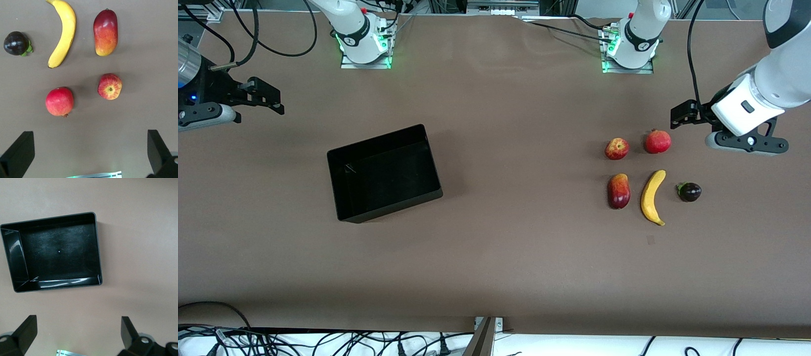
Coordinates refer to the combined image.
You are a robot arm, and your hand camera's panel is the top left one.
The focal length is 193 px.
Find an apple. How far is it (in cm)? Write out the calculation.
Pixel: (110, 86)
Endpoints: (105, 98), (113, 74)
Apparent size = √((113 − 105)² + (98 − 74)²) = 25 px
True size ≈ 6.9 cm
Distance from the camera = focal length × true size ÷ apparent size = 193 × 6.9 ÷ 25 = 53.3 cm
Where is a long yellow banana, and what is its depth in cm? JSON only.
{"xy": [63, 32], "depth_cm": 50.0}
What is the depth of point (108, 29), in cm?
47.8
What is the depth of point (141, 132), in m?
0.630
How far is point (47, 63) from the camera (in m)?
0.553
